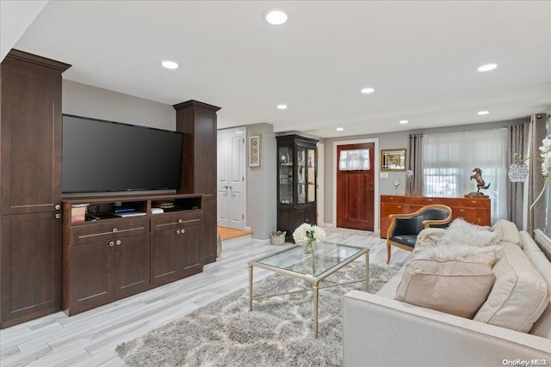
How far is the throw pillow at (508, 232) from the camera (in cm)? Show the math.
Endpoints: (491, 230), (518, 230)
True size ~ 22.9 cm
Size in pixels = 518 - 491 = 27 px
Focal length ~ 270 px
Distance from the camera = focal length * true size / size in pixels = 270 * 22.9 / 27 = 229.0 cm
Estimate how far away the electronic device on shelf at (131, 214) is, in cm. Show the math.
Endpoints: (114, 215), (146, 213)
True size ~ 34.4 cm
Size in pixels = sqrt((146 - 114)**2 + (215 - 213)**2) = 32 px
Distance from the camera = focal length * true size / size in pixels = 270 * 34.4 / 32 = 290.2 cm
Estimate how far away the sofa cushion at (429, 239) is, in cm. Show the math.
Endpoints: (412, 251), (446, 229)
True size ~ 43.1 cm
Size in pixels = sqrt((446 - 412)**2 + (251 - 229)**2) = 40 px
Distance from the camera = focal length * true size / size in pixels = 270 * 43.1 / 40 = 290.9 cm
